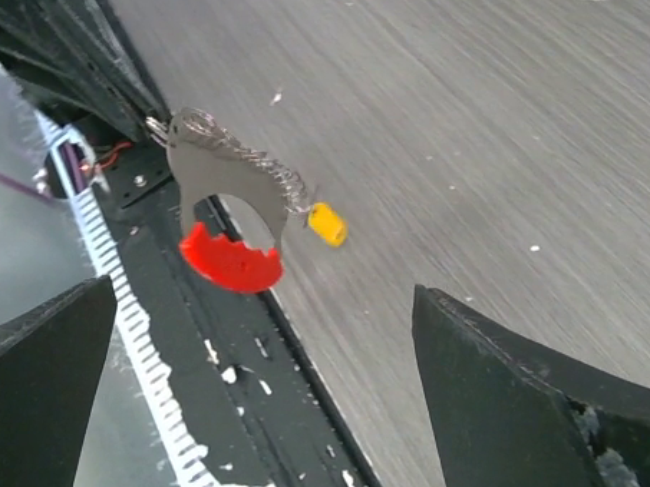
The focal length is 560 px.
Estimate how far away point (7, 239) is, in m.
0.601
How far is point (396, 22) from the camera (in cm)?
54.3
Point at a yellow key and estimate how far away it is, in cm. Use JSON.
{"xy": [323, 221], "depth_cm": 46.9}
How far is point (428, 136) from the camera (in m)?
0.484
